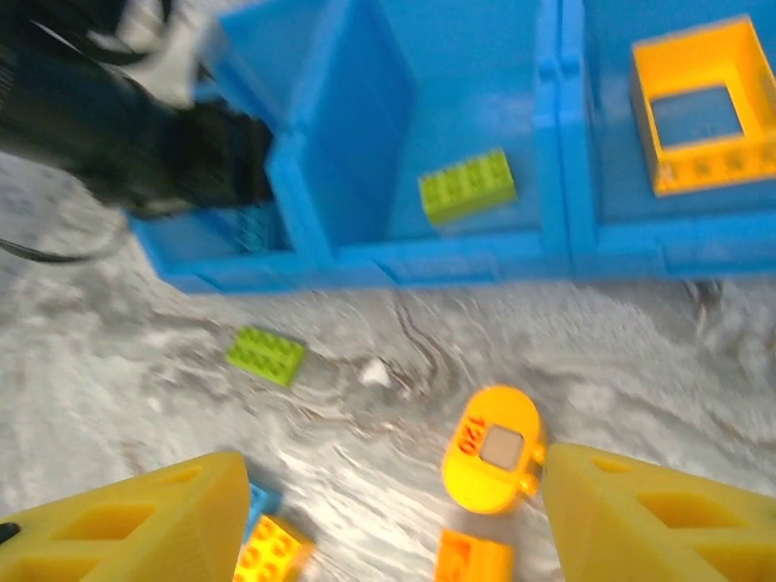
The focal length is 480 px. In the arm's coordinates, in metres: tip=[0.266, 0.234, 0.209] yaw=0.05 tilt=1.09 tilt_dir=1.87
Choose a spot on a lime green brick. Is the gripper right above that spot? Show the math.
Lime green brick: at (478, 184)
Spot straight below the gripper: (556, 550)
Error right in the picture ≈ 0.000 m
Error up in the picture ≈ 0.216 m
Picture right, in the arm's axes = (cos(yaw), sin(yaw)) = (cos(0.05), sin(0.05)) = (0.999, 0.050)
Picture up, in the arm's axes = (-sin(yaw), cos(yaw)) = (-0.050, 0.999)
Move = error right × picture right + error up × picture up = 0.000 × (0.999, 0.050) + 0.216 × (-0.050, 0.999) = (-0.011, 0.216) m
Goal = tip + move = (0.266, 0.234) + (-0.011, 0.216) = (0.255, 0.450) m
Distance to move = √((-0.011)² + 0.216²) = 0.216 m
Lined up (within 0.02 m)? 0.216 ≥ 0.02, so no
